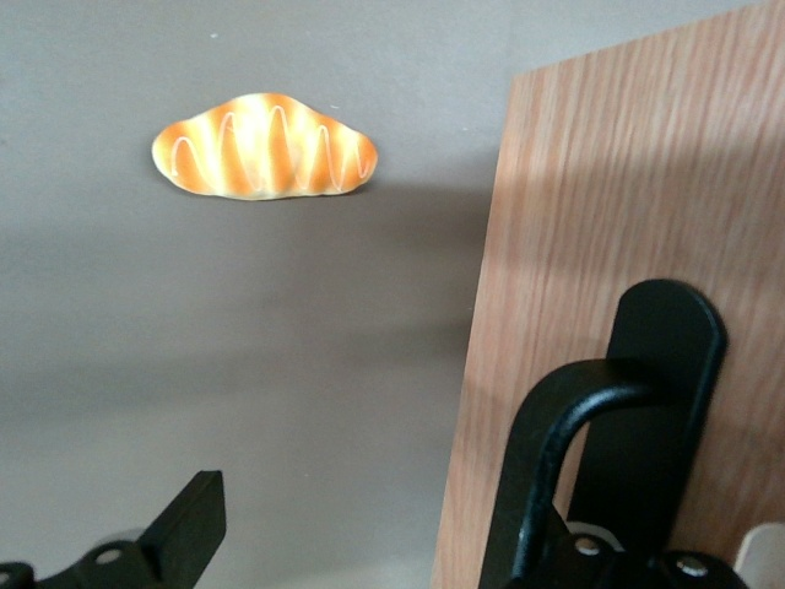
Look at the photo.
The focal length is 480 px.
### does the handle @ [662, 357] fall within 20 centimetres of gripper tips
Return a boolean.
True

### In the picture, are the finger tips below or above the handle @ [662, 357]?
Below

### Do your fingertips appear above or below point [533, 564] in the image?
Above

